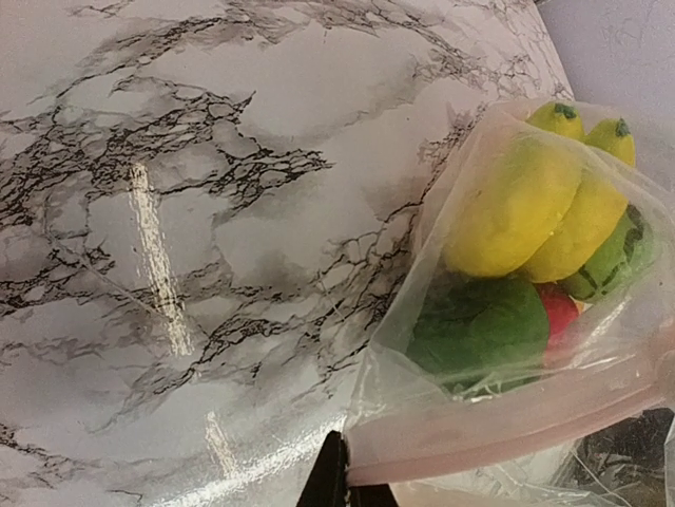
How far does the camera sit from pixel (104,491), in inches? The camera is 4.3 inches from pixel (104,491).
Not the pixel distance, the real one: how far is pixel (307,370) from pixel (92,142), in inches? ~5.8 inches
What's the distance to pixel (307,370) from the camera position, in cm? Roughly 17.1 centimeters.
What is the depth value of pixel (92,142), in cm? Maybe 12.3 centimeters.
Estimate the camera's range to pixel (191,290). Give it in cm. Pixel (191,290) sits about 14.4 centimeters away.
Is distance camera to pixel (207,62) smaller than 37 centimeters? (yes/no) Yes.
